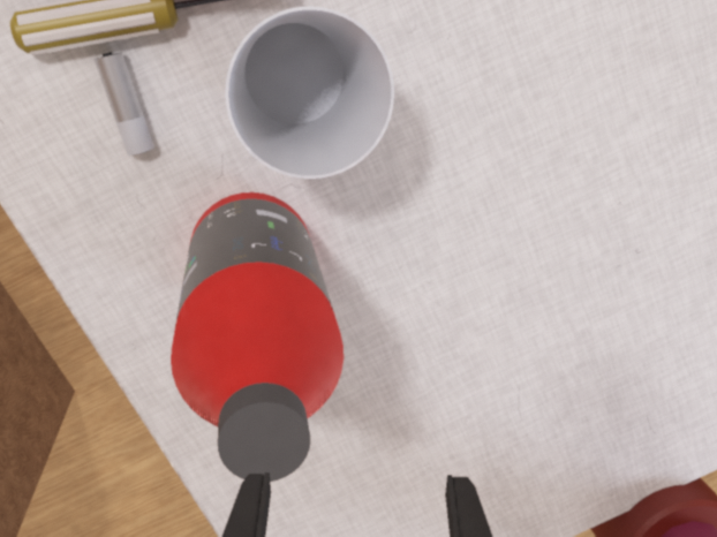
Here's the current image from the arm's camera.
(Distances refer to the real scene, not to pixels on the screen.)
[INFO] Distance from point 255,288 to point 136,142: 142 mm
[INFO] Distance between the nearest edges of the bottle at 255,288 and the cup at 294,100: 32 mm
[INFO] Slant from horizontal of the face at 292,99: 0°
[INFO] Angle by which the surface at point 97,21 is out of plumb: 82°
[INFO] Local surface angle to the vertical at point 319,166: 5°
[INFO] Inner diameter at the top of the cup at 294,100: 68 mm
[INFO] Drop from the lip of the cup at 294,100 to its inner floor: 90 mm
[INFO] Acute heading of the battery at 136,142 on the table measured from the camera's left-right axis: 77°
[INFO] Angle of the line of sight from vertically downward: 22°
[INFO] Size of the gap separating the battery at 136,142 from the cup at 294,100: 53 mm
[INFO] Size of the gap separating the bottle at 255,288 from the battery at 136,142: 44 mm
